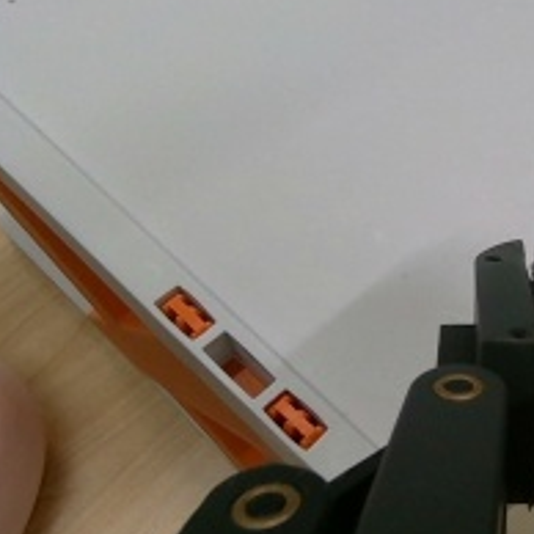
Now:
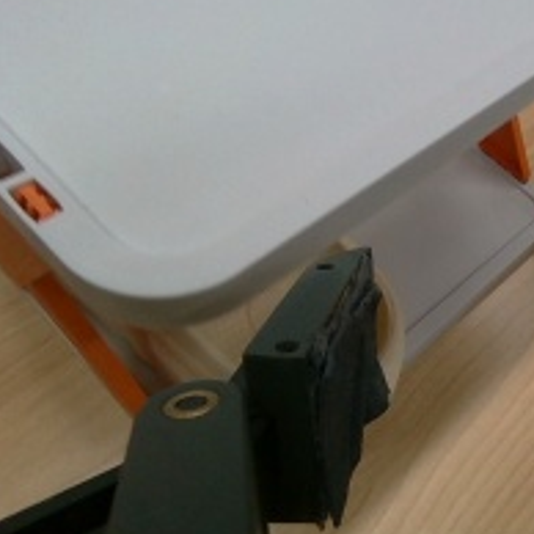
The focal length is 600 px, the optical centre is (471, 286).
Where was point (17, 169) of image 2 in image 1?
[268, 379]
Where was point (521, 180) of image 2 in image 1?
out of view
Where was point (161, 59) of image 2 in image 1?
[371, 199]
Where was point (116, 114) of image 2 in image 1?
[343, 280]
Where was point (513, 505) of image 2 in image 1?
out of view
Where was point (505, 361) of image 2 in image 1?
out of view
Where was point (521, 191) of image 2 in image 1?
out of view
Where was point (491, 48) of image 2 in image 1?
out of view
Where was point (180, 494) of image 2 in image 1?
on the gripper
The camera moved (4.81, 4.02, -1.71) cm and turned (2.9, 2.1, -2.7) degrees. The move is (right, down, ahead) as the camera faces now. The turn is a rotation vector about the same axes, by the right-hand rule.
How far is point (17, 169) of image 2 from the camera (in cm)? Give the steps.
In image 1: (268, 379)
Lens distortion: small
Corrected for the turn = (268, 379) rotated by (-2.9, -2.1, 2.7) degrees = (236, 401)
Disparity in y = 401 - 169 = 232 px
Pixels from centre = 401 - 286 = 115 px
Depth = (focal length · move down - pixels from centre · move ahead) / disparity = (600 · 4.02 - 115 · (-1.71)) / 232 = (2412 - (-196.65)) / 232 = 2608.65 / 232 = 11.2 cm
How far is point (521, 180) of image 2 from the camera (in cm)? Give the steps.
In image 1: out of view, so can't triangulate
Depth by eye ≈ 36.0 cm
